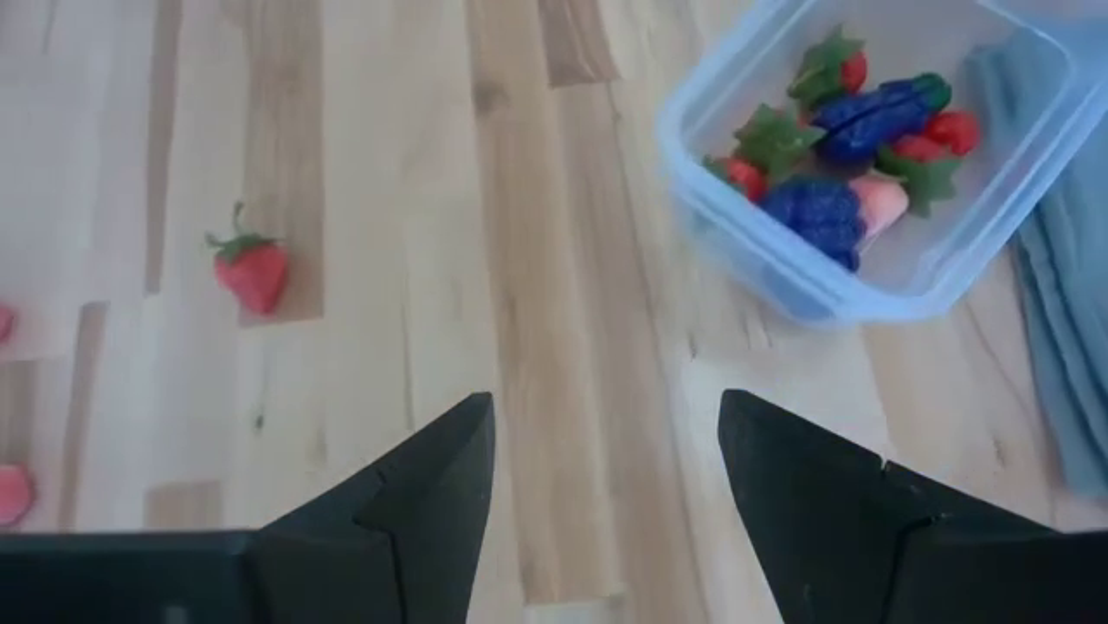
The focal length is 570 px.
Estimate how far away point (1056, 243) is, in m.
0.263
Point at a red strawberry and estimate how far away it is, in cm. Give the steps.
Pixel: (953, 129)
Opposite edges: (934, 115), (977, 143)
Span in the image = √((977 - 934)² + (143 - 115)²) = 51 px
True span ≈ 2.5 cm
Distance = focal length × true span / span in the image = 570 × 2.5 / 51 = 27.9 cm
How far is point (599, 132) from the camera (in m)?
0.308
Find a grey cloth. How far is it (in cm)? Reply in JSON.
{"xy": [1063, 231], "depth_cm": 26.2}
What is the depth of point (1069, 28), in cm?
23.1
